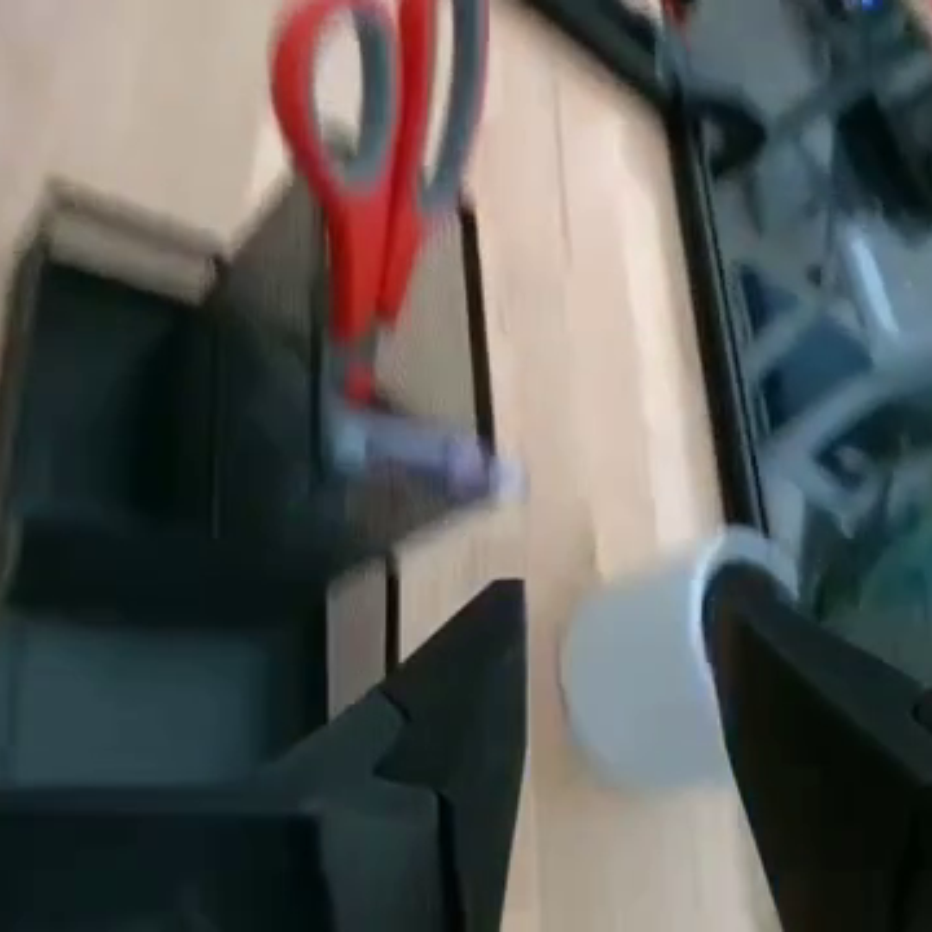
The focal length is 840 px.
left or right to line up w/ the red-handled scissors @ column 384, row 198?
I'm going with left.
left or right to line up w/ the white pot @ column 643, row 710?
I'm going with right.
For alignment with the white pot @ column 643, row 710, how much vertical motion in the tool frame does the gripper need in cm?
Roughly 14.4 centimetres down.
How far away along the pointing direction is the white pot @ column 643, row 710 from the gripper fingertips in cm?
I'd say 17.3 centimetres.
How far forward of the tool tip is the red-handled scissors @ column 384, row 198, along the tool axis in cm?
13.2 centimetres from the fingertips.
